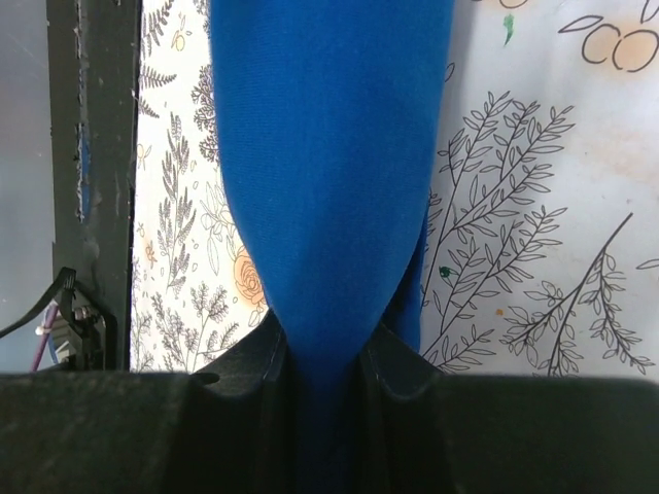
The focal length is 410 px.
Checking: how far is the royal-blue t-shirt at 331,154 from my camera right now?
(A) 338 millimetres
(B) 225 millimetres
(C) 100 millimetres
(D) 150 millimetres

C

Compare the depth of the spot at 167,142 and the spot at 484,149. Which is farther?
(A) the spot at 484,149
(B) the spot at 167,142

B

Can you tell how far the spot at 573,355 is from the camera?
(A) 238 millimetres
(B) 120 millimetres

B

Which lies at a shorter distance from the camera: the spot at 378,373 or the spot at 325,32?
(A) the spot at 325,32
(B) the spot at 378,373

B

